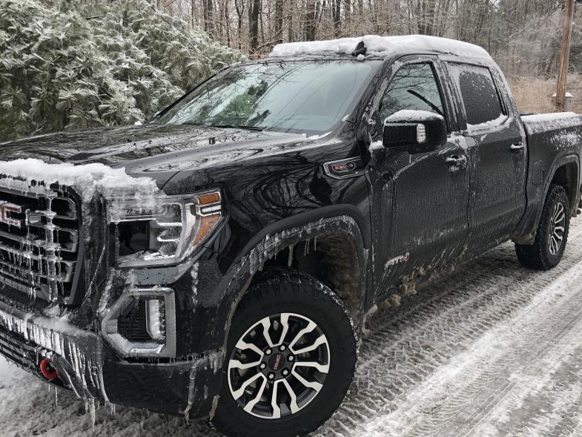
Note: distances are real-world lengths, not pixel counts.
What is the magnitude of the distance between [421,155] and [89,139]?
1999 millimetres

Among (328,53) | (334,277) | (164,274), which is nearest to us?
(164,274)

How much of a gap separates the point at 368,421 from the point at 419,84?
2166 mm

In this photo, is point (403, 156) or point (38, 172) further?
point (403, 156)

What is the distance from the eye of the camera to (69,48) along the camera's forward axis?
19.5 ft

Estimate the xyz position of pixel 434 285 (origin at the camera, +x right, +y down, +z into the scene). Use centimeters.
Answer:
(131, 61, 502)

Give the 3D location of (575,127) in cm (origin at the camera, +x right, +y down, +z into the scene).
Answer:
(289, -92, 554)

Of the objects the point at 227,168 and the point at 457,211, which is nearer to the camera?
the point at 227,168

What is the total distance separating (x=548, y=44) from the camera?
33.3 metres

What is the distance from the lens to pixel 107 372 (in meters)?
2.20

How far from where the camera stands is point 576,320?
429cm

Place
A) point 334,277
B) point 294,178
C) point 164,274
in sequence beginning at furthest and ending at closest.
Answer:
point 334,277 → point 294,178 → point 164,274

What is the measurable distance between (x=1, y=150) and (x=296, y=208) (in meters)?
1.61

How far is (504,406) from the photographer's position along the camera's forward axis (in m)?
3.12

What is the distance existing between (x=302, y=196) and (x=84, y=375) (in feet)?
4.07

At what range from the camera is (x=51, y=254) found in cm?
228

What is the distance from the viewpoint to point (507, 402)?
10.3 ft

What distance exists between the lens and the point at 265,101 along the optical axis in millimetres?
3559

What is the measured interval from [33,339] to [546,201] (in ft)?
15.4

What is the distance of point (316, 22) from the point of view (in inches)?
678

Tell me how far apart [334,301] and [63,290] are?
4.22 ft

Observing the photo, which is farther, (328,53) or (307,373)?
(328,53)

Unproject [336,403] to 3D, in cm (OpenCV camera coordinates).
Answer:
(24, 96, 287)
